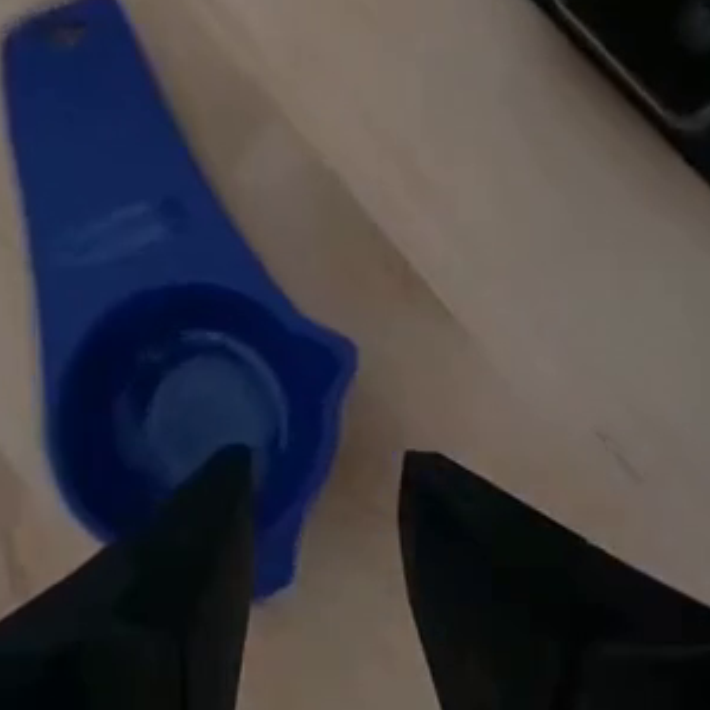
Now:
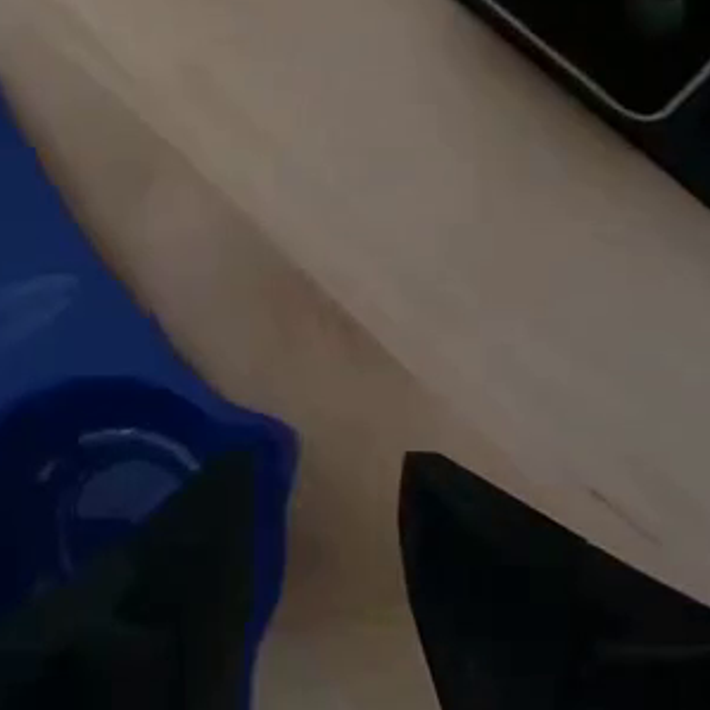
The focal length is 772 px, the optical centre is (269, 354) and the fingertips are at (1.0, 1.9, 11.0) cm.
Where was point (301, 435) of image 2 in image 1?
[359, 350]
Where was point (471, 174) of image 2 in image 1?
[530, 158]
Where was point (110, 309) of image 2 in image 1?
[212, 231]
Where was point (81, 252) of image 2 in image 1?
[191, 181]
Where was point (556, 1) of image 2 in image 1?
[620, 16]
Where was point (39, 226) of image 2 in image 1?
[163, 158]
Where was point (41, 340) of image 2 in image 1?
[159, 253]
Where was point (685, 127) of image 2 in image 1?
out of view
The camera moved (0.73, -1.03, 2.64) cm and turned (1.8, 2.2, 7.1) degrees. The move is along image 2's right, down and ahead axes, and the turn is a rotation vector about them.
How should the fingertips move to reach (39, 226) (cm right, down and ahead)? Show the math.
In image 1: (163, 158)
Lens distortion: small
With the camera's turn undone = (163, 158) rotated by (-1.8, -2.2, -7.1) degrees = (112, 199)
Parallax in x = 112 − 39 = 73 px
Pixels from centre = 112 − 269 = -157 px
Depth = (focal length × move right − pixels from centre × move ahead) / parallax = (772 × 0.73 − (-157) × 2.64) / 73 = (563.56 − (-414.48)) / 73 = 978.04 / 73 = 13.4 cm
Right of the camera = (x − centre x) × depth / focal length = (39 − 269) × 13.4 / 772 = -4.0 cm
Down from the camera = (y − centre y) × depth / focal length = (226 − 354) × 13.4 / 772 = -2.2 cm
Offset = (right, down, depth) − fingertips = (-4.0, -2.2, 13.4) − (1.0, 1.9, 11.0) = (-5.0, -4.1, 2.4) cm
Between the fingers? no
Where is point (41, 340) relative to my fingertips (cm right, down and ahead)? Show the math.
In image 1: (159, 253)
Lens distortion: small
With the camera's turn undone = (159, 253) rotated by (-1.8, -2.2, -7.1) degrees = (119, 293)
Parallax in x = 119 − 41 = 78 px
Pixels from centre = 119 − 269 = -150 px
Depth = (focal length × move right − pixels from centre × move ahead) / parallax = (772 × 0.73 − (-150) × 2.64) / 78 = (563.56 − (-396)) / 78 = 959.56 / 78 = 12.3 cm
Right of the camera = (x − centre x) × depth / focal length = (41 − 269) × 12.3 / 772 = -3.6 cm
Down from the camera = (y − centre y) × depth / focal length = (340 − 354) × 12.3 / 772 = -0.2 cm
Offset = (right, down, depth) − fingertips = (-3.6, -0.2, 12.3) − (1.0, 1.9, 11.0) = (-4.6, -2.1, 1.3) cm
Between the fingers? no
